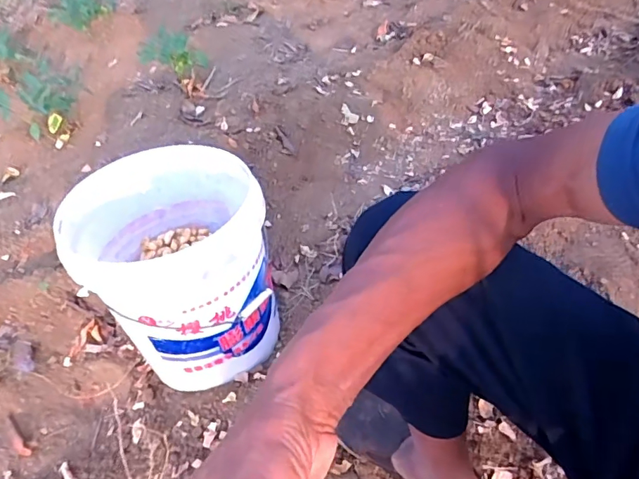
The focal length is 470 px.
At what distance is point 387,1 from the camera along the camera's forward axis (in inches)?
78.03

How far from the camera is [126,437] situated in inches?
35.18

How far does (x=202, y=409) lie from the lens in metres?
0.869

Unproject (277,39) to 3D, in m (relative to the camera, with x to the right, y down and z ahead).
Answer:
(-0.163, -0.787, 1.870)

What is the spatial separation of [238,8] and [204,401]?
172.4cm

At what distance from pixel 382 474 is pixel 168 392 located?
1.456 feet

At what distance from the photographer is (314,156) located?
4.325 feet

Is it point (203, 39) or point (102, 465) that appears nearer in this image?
point (102, 465)

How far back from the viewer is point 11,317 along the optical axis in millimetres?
1024

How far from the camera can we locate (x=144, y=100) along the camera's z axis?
165.2 centimetres

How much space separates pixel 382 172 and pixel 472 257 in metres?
0.992

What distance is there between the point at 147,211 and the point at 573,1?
1.761 metres

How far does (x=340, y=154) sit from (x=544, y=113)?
635 mm

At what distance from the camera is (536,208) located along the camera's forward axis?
340 mm

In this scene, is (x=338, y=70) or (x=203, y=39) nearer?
(x=338, y=70)

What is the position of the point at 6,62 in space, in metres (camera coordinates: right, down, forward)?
(-1.114, -0.636, 1.769)

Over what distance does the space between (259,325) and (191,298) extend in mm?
183

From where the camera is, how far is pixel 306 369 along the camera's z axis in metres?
0.286

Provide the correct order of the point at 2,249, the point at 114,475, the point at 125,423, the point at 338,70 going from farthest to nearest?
the point at 338,70
the point at 2,249
the point at 125,423
the point at 114,475

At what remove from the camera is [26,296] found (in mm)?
1040

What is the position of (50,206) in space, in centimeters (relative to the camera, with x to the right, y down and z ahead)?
(-67.0, -8.4, 123.0)

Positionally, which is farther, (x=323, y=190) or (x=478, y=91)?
(x=478, y=91)

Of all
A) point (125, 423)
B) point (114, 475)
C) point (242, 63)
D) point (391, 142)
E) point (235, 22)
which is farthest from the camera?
point (235, 22)
